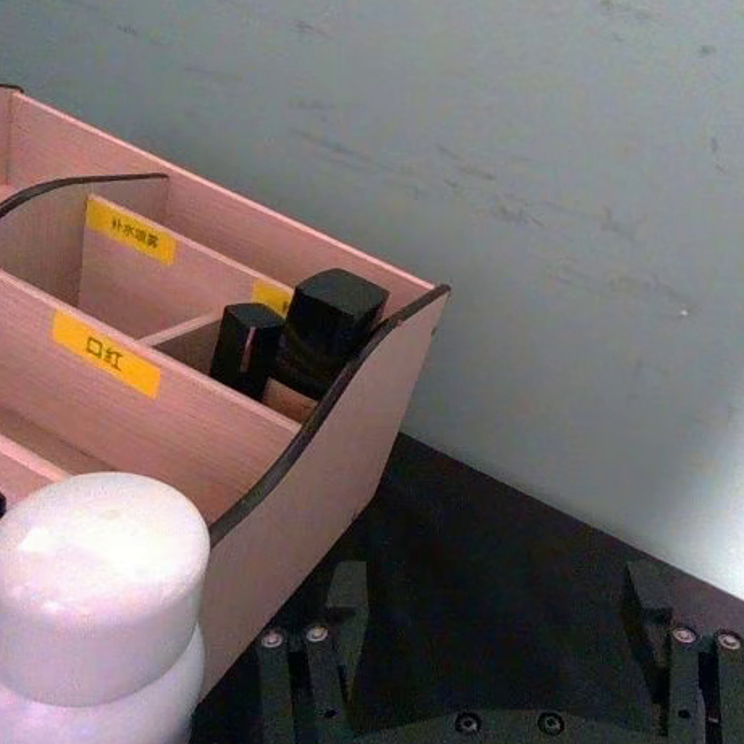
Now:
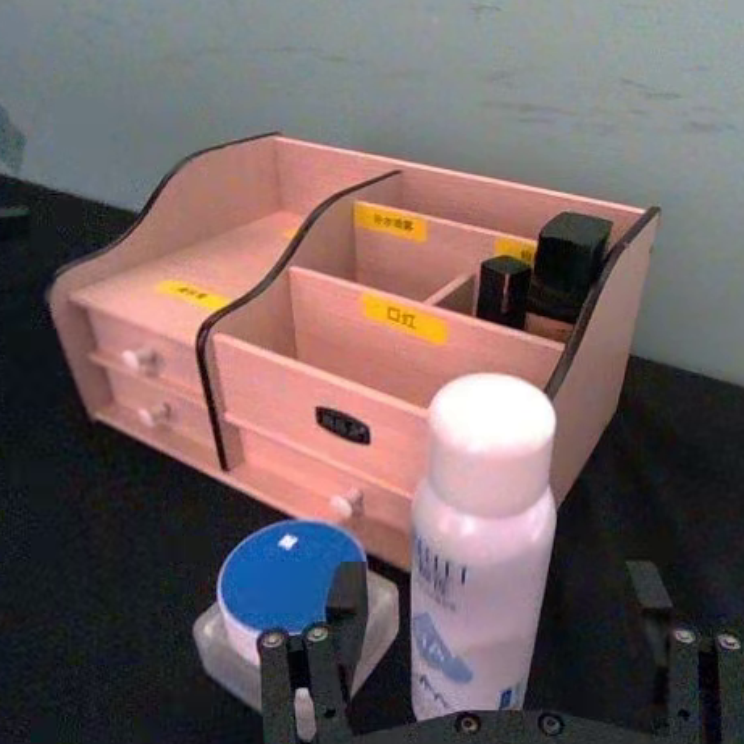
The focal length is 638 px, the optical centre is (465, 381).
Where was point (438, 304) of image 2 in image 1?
[159, 345]
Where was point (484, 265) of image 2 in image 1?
[229, 310]
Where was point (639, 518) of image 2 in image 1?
[368, 636]
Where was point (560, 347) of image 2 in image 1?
[295, 429]
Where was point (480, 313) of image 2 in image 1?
[212, 366]
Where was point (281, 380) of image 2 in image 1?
out of view
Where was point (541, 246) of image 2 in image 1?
[296, 304]
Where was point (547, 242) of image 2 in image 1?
[304, 302]
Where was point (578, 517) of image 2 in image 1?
[295, 628]
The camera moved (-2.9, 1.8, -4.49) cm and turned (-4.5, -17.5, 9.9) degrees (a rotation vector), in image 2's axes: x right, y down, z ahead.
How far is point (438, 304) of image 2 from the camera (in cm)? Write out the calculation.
Match in image 1: (159, 345)
Lens distortion: small
With the camera's turn undone = (159, 345) rotated by (4.5, 17.5, -9.9) degrees = (367, 333)
Shift in x = 367 − 438 = -71 px
Pixels from centre = 367 − 465 = -98 px
Depth = (focal length × move right − pixels from centre × move ahead) / shift = (638 × (-2.9) − (-98) × (-4.49)) / (-71) = (-1850.2 − 440.02) / (-71) = -2290.22 / (-71) = 32.3 cm
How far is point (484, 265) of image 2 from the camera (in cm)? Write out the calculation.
Match in image 1: (229, 310)
Lens distortion: small
With the camera's turn undone = (229, 310) rotated by (4.5, 17.5, -9.9) degrees = (420, 288)
Shift in x = 420 − 484 = -64 px
Pixels from centre = 420 − 465 = -45 px
Depth = (focal length × move right − pixels from centre × move ahead) / shift = (638 × (-2.9) − (-45) × (-4.49)) / (-64) = (-1850.2 − 202.05) / (-64) = -2052.25 / (-64) = 32.1 cm
